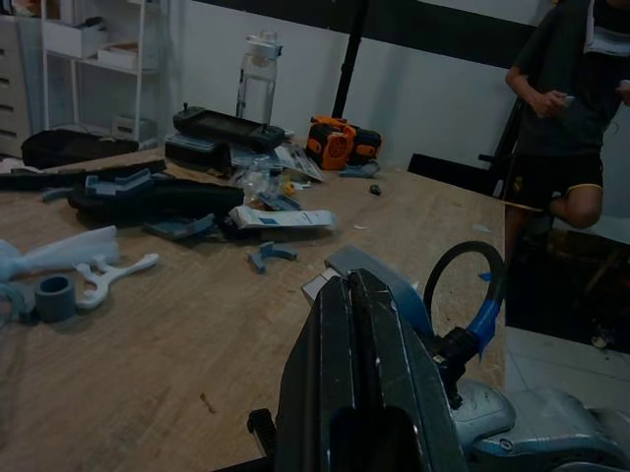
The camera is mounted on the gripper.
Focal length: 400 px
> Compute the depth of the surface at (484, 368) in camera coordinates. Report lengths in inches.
Approximately 15.4 inches.
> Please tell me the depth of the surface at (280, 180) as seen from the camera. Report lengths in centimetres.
Approximately 65.1 centimetres.
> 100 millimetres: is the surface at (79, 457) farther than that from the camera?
Yes.
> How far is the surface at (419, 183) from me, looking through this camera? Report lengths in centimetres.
Approximately 95.0 centimetres.
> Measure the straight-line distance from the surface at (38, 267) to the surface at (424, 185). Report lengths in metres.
Approximately 0.776 metres.
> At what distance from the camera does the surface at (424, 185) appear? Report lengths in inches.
Approximately 37.1 inches.
